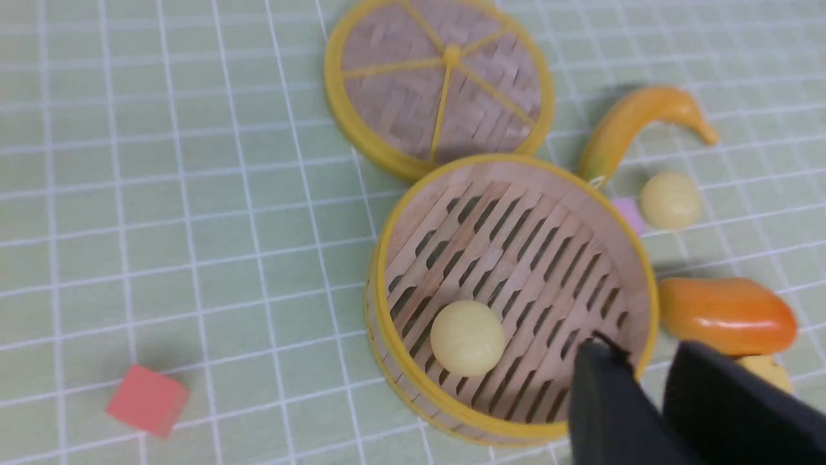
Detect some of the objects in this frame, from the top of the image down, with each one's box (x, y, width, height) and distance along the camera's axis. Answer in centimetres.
1. yellow toy piece: [325, 0, 229, 181], 52.7 cm
2. yellow toy banana: [578, 86, 141, 103], 55.7 cm
3. round wooden box: [365, 155, 293, 291], 50.2 cm
4. cream round toy: [640, 172, 62, 58], 53.7 cm
5. purple block: [611, 198, 37, 37], 56.6 cm
6. orange toy carrot: [659, 278, 139, 78], 48.2 cm
7. cream round toy: [430, 300, 75, 77], 41.5 cm
8. yellow toy piece: [737, 355, 56, 39], 48.7 cm
9. red block: [106, 365, 82, 74], 38.0 cm

